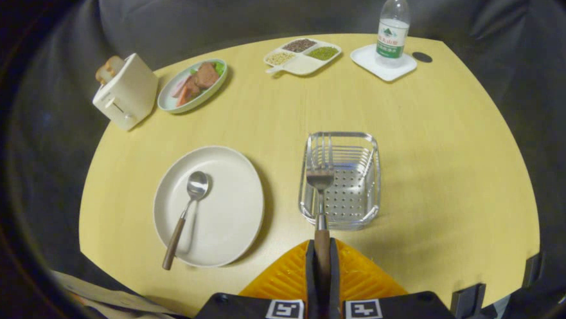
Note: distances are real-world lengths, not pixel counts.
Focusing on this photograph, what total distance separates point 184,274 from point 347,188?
0.318m

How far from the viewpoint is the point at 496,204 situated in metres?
0.198

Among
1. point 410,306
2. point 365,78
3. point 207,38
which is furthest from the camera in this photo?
point 207,38

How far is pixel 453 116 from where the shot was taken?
0.972 feet

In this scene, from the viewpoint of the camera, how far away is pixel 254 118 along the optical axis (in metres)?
0.401

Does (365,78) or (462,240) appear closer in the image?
(462,240)

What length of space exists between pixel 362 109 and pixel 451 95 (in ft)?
0.714

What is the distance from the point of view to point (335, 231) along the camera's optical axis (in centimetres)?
25.8

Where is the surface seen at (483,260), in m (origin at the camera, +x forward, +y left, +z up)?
(0.165, -0.284, -0.175)

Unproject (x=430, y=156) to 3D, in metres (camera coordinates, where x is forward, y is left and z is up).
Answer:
(0.274, -0.230, 0.007)

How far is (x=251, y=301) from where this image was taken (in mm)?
65

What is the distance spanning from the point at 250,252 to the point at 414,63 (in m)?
0.546

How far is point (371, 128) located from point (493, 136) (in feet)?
0.869

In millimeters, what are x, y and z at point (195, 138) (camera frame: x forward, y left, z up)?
(411, 183, 49)

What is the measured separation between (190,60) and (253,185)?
2.194 feet

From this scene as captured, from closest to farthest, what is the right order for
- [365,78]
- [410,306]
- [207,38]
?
[410,306] → [365,78] → [207,38]

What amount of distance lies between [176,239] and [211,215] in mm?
76

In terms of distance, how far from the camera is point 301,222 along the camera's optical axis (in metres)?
0.277

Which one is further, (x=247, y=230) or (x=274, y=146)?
(x=274, y=146)

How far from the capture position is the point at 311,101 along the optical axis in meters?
0.389

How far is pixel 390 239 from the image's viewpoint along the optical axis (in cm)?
23.2

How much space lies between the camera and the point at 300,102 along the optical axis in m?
0.393
